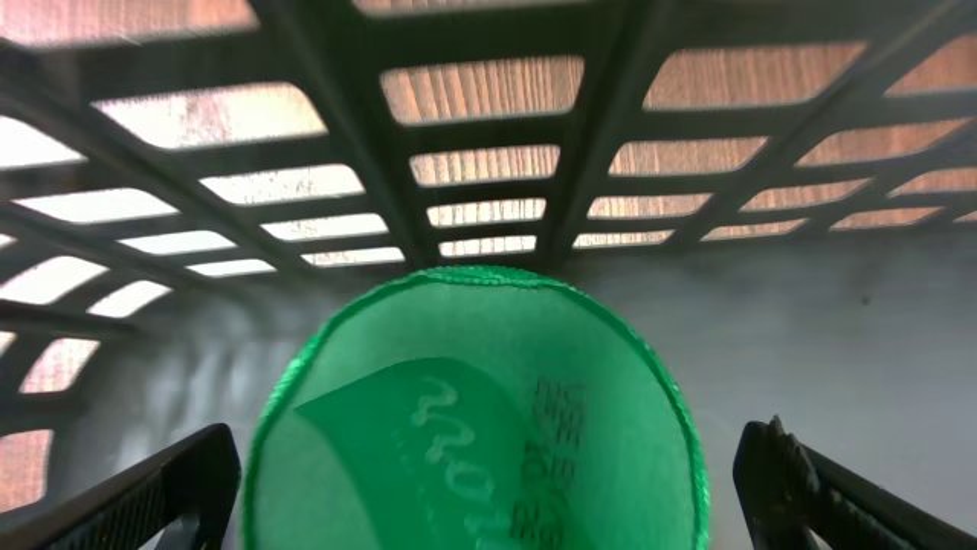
Right now, the green lid is 0.03 meters from the gripper tips.
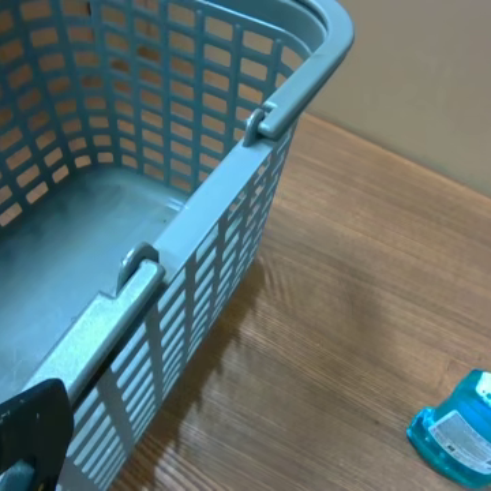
Right now, the blue bottle is 0.30 meters from the gripper tips.
